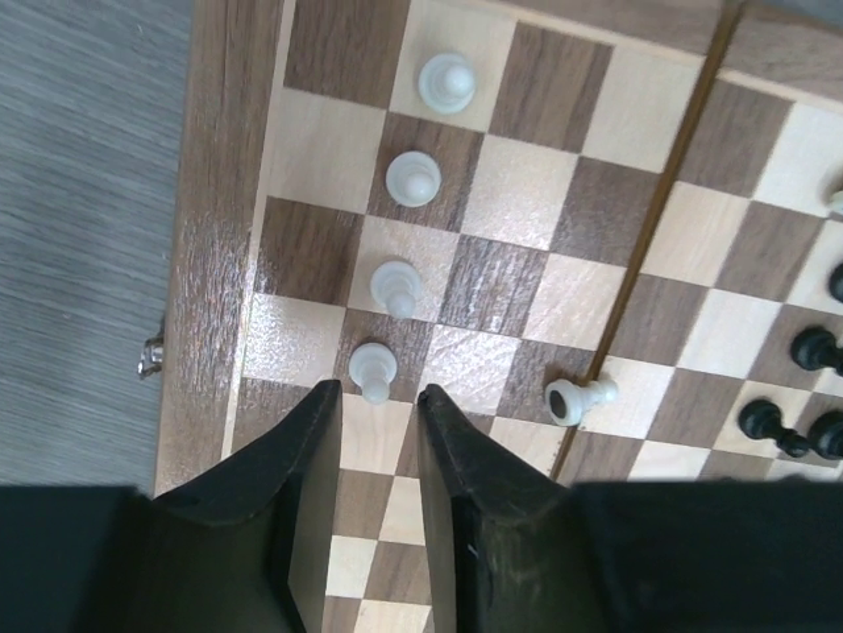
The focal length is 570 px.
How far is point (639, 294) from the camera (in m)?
0.191
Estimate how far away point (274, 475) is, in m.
0.083
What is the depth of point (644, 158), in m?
0.174
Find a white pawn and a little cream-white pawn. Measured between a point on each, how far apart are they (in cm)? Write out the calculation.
White pawn: pixel (372, 365), depth ≈ 18.4 cm
Little cream-white pawn: pixel (569, 398), depth ≈ 18.8 cm
Gap across the image ≈ 6.6 cm
Depth gap = 18.8 - 18.4 = 0.4 cm
Straight-line distance = sqrt(gap across the image^2 + depth gap^2) = sqrt(6.6^2 + 0.4^2) = 6.6 cm
